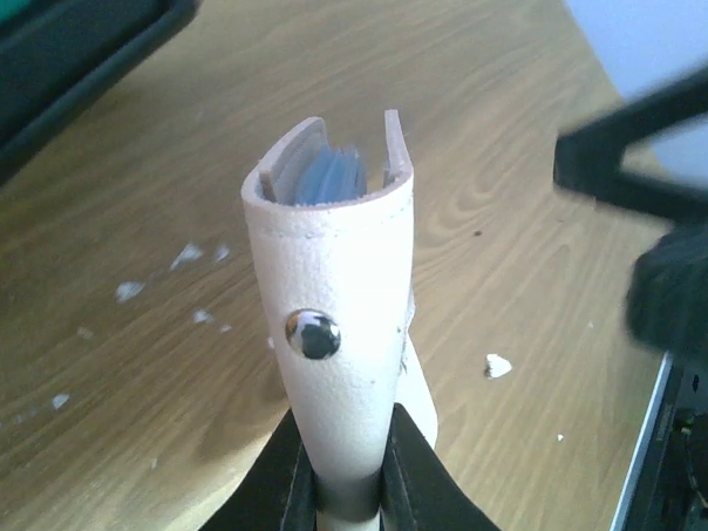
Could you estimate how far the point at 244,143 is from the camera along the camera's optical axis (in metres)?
0.193

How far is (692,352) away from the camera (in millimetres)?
65

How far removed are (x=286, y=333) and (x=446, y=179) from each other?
21.9 cm

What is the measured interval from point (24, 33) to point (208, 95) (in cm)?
8.2

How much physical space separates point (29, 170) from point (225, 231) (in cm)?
6.6

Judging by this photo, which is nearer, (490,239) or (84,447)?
(84,447)

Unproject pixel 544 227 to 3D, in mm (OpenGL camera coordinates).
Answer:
(125, 25, -304)

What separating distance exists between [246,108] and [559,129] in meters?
0.257

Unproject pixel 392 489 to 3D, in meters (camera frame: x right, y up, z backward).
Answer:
(0.006, -0.034, -0.069)

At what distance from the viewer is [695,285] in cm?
6.1

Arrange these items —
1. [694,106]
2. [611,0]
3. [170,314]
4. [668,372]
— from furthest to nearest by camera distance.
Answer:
[611,0] > [668,372] > [170,314] > [694,106]

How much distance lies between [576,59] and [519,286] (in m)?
0.250

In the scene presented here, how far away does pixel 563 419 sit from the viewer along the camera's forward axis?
26.3 centimetres

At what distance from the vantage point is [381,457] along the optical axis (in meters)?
0.073

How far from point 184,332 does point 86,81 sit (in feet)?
0.275

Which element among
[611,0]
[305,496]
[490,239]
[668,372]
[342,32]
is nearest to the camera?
[305,496]

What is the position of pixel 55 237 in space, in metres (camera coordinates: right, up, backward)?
(-0.096, 0.009, -0.145)

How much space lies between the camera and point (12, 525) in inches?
4.79

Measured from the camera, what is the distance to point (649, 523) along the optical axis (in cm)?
27.1

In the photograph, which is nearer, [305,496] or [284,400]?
[305,496]

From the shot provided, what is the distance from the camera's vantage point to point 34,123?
119 millimetres

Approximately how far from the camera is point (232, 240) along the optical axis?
7.04 inches

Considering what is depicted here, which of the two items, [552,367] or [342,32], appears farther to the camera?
[552,367]
